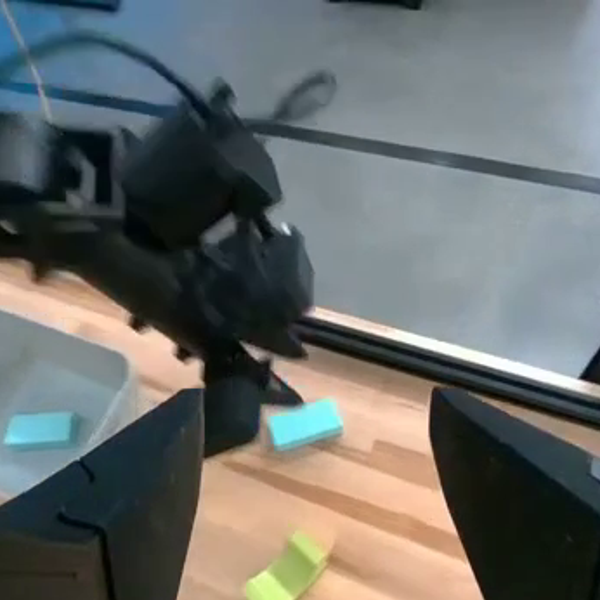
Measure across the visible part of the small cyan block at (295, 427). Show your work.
Physical size ~ 6.0 cm
Endpoints: (271, 434), (338, 415)
Size in the image = sqrt((338 - 271)**2 + (434 - 415)**2) = 70 px
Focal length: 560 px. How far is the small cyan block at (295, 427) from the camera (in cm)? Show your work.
Distance from the camera = focal length * physical size / size in the image = 560 * 6.0 / 70 = 48.0 cm
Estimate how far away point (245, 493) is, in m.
0.473
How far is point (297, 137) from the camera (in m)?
2.130
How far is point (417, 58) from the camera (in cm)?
234.0
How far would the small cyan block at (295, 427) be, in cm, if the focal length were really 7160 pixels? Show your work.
Distance from the camera = focal length * physical size / size in the image = 7160 * 6.0 / 70 = 613.7 cm
